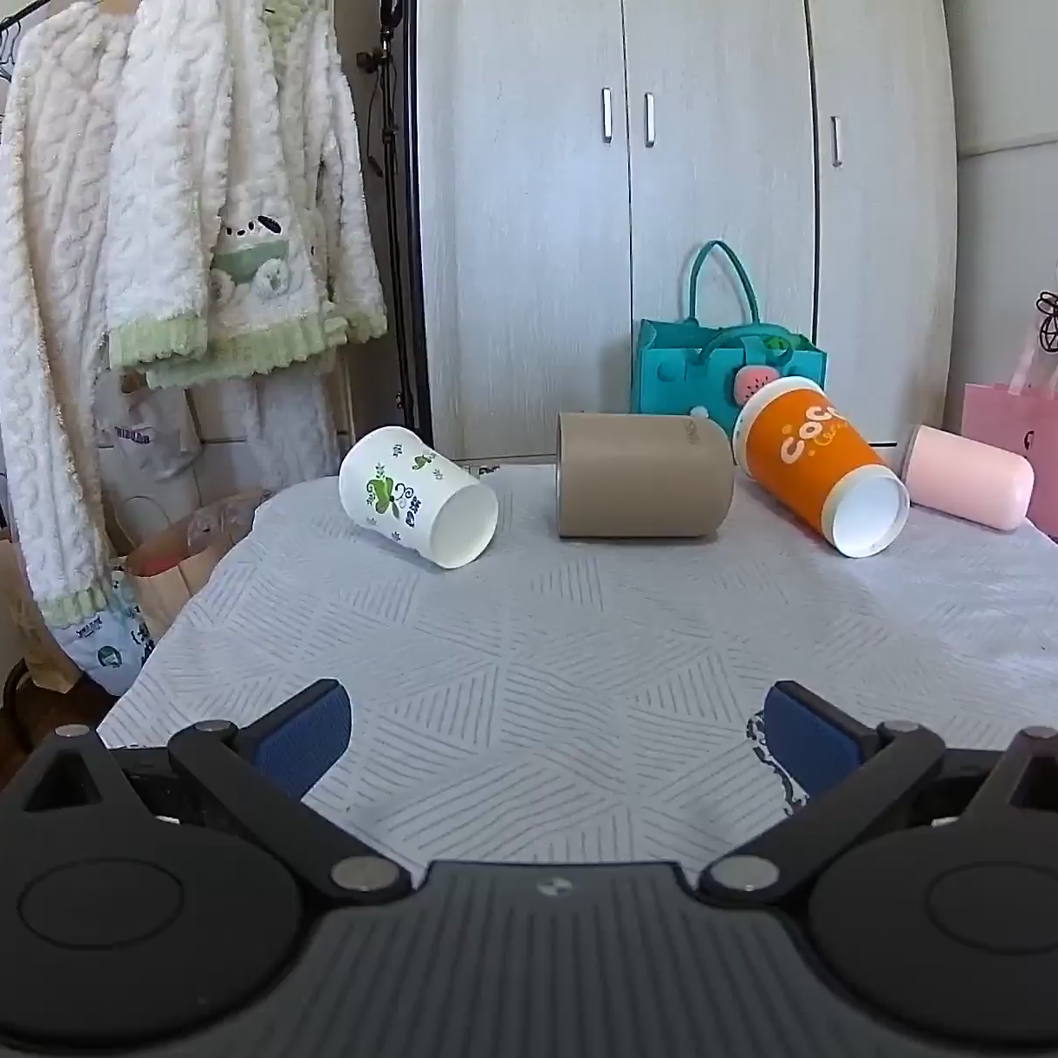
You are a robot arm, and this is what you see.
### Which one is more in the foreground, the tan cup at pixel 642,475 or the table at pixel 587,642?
the table

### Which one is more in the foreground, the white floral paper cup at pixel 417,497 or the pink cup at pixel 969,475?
the white floral paper cup

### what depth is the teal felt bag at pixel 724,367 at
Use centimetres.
about 89.5 centimetres

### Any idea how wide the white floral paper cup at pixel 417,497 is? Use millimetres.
about 58 millimetres

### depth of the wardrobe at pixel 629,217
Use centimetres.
about 98.3 centimetres

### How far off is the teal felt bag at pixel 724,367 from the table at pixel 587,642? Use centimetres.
about 70.4 centimetres

